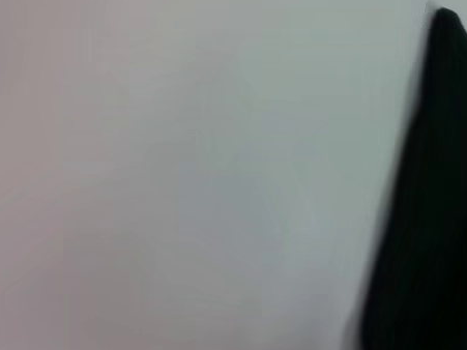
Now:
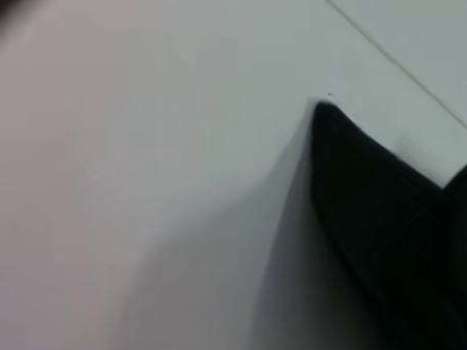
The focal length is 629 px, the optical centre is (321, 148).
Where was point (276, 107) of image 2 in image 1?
out of view
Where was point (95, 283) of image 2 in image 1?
out of view
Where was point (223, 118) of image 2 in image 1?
out of view
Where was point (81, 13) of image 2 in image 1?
out of view
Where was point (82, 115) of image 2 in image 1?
out of view
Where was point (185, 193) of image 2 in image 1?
out of view
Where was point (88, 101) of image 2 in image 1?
out of view
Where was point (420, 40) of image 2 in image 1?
out of view
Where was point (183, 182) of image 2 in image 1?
out of view
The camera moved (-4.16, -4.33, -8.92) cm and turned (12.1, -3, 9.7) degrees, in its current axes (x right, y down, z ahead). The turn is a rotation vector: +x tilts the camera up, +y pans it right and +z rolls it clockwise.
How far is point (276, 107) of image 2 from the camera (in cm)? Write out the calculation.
In image 1: out of view, so can't triangulate
Depth ≈ 30.3 cm
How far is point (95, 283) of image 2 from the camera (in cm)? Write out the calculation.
In image 1: out of view, so can't triangulate
Depth ≈ 19.8 cm
